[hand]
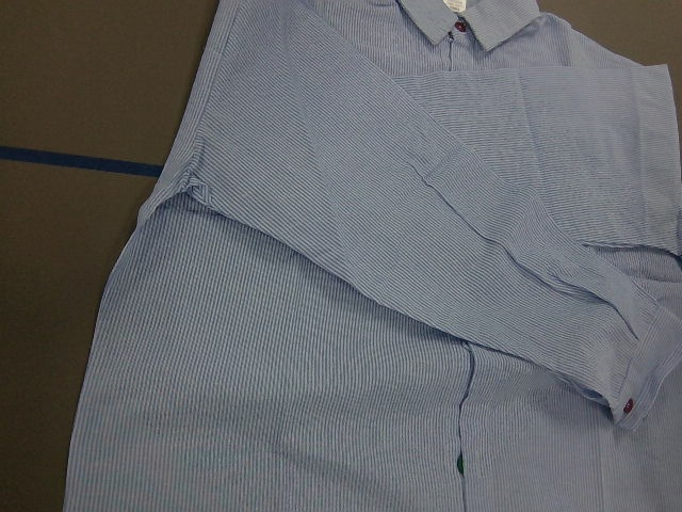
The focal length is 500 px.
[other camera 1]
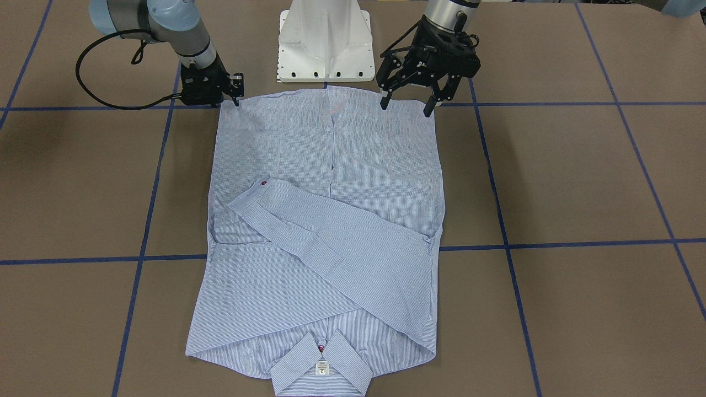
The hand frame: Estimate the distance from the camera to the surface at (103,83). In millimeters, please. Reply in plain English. About 379 mm.
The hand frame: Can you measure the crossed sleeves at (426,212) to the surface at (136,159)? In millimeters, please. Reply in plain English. It's about 233 mm.
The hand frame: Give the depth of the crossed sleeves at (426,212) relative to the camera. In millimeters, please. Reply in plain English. That's 421 mm.
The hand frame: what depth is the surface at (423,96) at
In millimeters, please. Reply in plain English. Roughly 460 mm from the viewpoint.
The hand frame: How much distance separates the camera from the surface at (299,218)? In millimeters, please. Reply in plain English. Maybe 383 mm.
